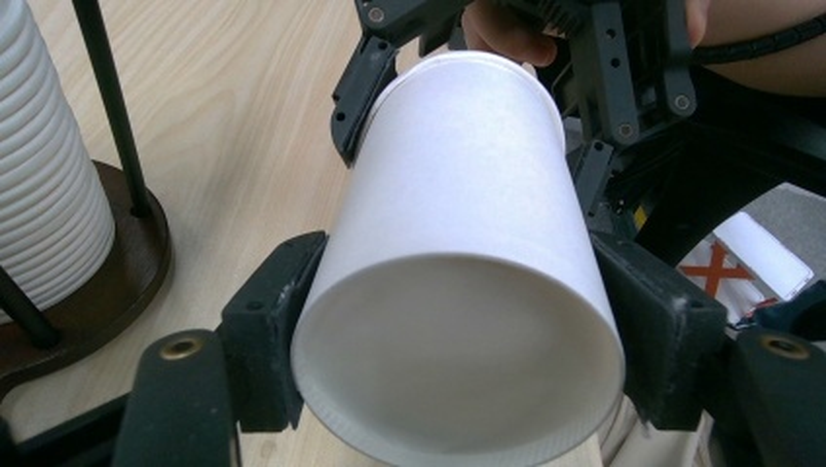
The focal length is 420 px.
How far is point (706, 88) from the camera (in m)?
0.37
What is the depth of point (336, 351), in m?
0.07
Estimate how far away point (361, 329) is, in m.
0.07
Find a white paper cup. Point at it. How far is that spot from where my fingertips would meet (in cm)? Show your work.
Where the fingertips would meet: at (449, 261), depth ~ 11.4 cm
White paper cup: at (456, 351), depth ~ 7.1 cm
Forward = object depth - fingertip depth = 7.1 - 11.4 = -4.3 cm
Right of the fingertips ~ -0.2 cm
Down from the fingertips ~ 1.2 cm
Total distance = sqrt(forward**2 + right**2 + down**2) = sqrt((-4.3)**2 + (-0.2)**2 + 1.2**2) = 4.5 cm
